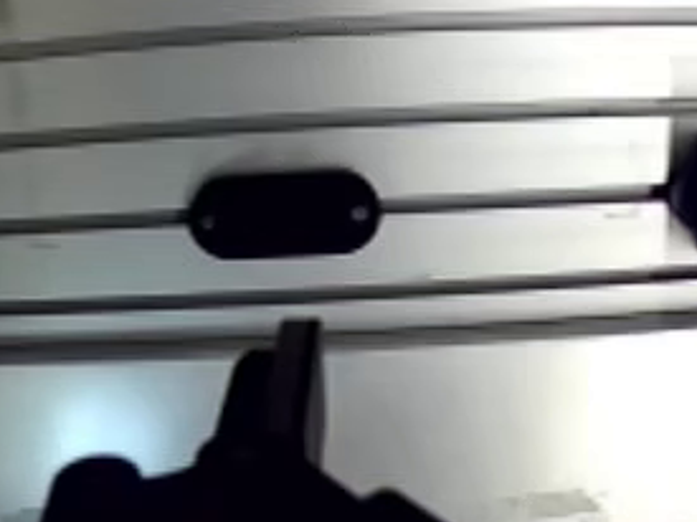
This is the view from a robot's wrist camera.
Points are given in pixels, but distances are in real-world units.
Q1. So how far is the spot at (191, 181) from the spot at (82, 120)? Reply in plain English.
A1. Roughly 0.070 meters.

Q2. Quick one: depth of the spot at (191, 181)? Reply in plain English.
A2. 0.530 meters.

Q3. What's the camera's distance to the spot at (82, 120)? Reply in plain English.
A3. I'd say 0.517 meters.

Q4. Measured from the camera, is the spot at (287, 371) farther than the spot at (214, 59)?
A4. no

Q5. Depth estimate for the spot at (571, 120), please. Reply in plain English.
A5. It's roughly 0.518 meters from the lens.

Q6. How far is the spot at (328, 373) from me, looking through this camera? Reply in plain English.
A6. I'd say 0.554 meters.

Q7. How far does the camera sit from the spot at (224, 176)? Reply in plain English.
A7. About 0.529 meters from the camera.

